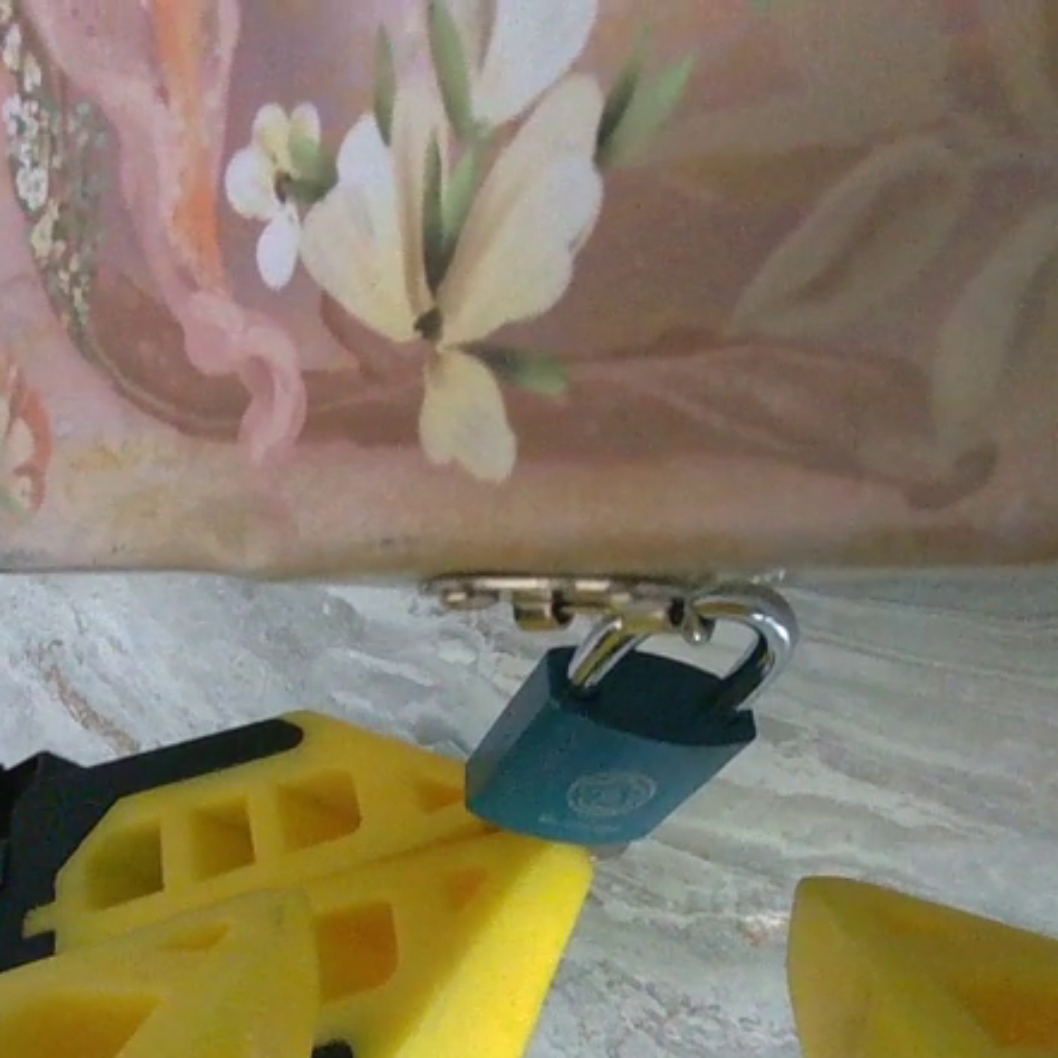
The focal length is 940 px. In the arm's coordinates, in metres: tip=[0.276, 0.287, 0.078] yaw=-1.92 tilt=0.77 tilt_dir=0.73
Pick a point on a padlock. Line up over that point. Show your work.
Padlock: pixel (612, 747)
Where the gripper would land: (816, 776)
Error right in the picture ≈ 0.001 m
Error up in the picture ≈ 0.017 m
Picture right, in the arm's axes = (cos(yaw), sin(yaw)) = (cos(-1.92), sin(-1.92)) = (-0.342, -0.940)
Picture up, in the arm's axes = (-sin(yaw), cos(yaw)) = (0.940, -0.342)
Move = error right × picture right + error up × picture up = 0.001 × (-0.342, -0.940) + 0.017 × (0.940, -0.342) = (0.016, -0.007) m
Goal = tip + move = (0.276, 0.287) + (0.016, -0.007) = (0.292, 0.280) m
Length of the move = √(0.016² + (-0.007)²) = 0.017 m
Lined up already (within 0.02 m)? 0.017 < 0.02, so yes
